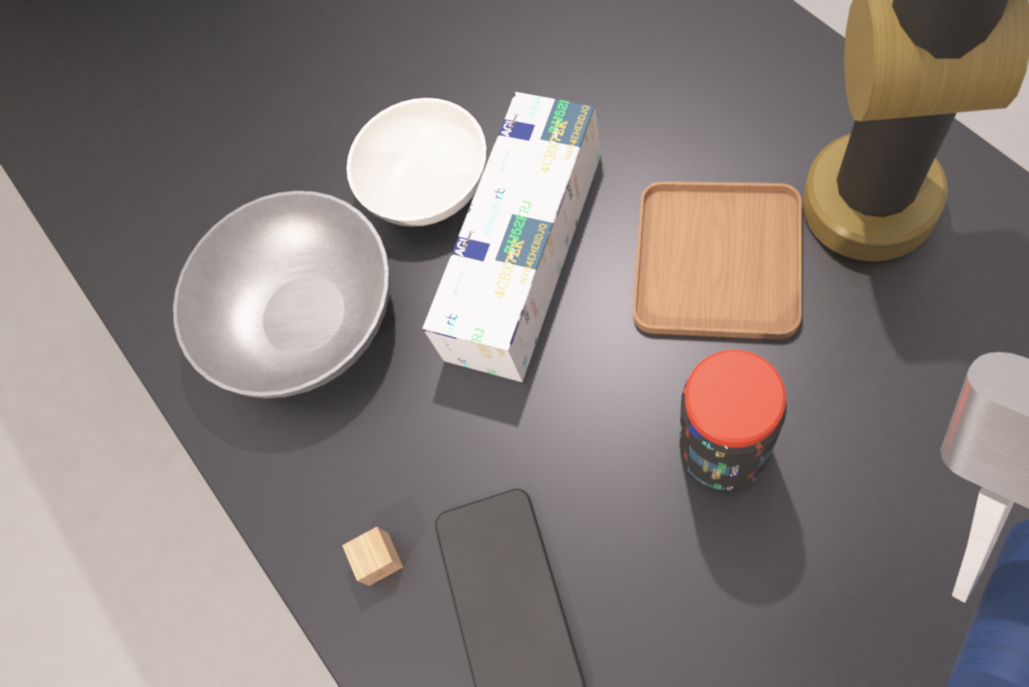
Tell me the distance between the tray at (x=719, y=260) and the bowl at (x=282, y=294).
[1] 20.9 cm
[2] 37.3 cm
-> 2
Tell me the distance between the cube at (x=372, y=556) and the box at (x=515, y=236).
[1] 13.7 cm
[2] 26.1 cm
-> 2
Tell me the distance between pixel (x=457, y=536) and pixel (x=530, y=355).
[1] 9.0 cm
[2] 15.4 cm
[3] 5.3 cm
-> 2
Tell me the distance between pixel (x=86, y=347) and pixel (x=975, y=374).
[1] 676.3 cm
[2] 166.9 cm
[3] 336.0 cm
-> 2
Tell me the distance between pixel (x=728, y=550) and pixel (x=481, y=380).
[1] 9.5 cm
[2] 35.9 cm
[3] 14.8 cm
[4] 23.0 cm
-> 4
